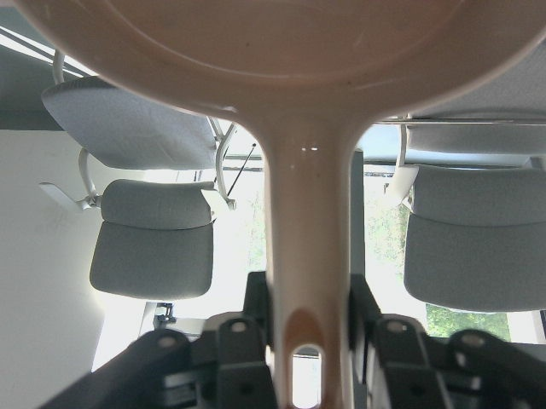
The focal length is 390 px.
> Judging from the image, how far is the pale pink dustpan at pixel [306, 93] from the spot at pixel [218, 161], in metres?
1.180 meters
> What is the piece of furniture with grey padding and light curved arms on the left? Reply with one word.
Chair
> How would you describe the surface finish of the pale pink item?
It is smooth and glossy, with small bright reflections.
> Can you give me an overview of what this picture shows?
A black gripper holds a glossy pale pink item by its handle, with the wide, rounded end filling the top of the view. Behind it are grey padded seats that appear upside down, in front of bright windows. Some greenery can be seen outside.
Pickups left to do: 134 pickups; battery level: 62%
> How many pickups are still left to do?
There are 134 pickups left to do.
